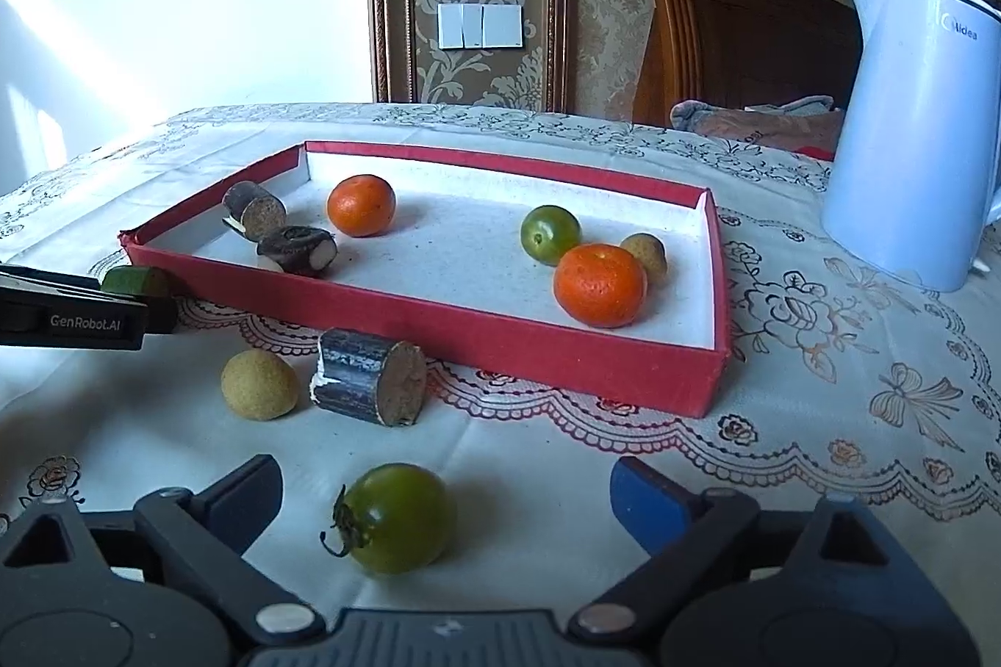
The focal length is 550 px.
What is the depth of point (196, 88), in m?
0.879
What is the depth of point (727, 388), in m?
0.216
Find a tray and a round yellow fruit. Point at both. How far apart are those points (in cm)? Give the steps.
Tray: at (536, 355), depth ≈ 21.3 cm
Round yellow fruit: at (261, 384), depth ≈ 20.1 cm
Offset across the image ≈ 10.7 cm
Depth offset = 21.3 − 20.1 = 1.2 cm
Straight-line distance = √(offset across the image² + depth offset²) = √(10.7² + 1.2²) = 10.8 cm
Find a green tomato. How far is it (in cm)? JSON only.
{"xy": [396, 516], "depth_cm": 14.3}
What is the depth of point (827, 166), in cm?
52.2
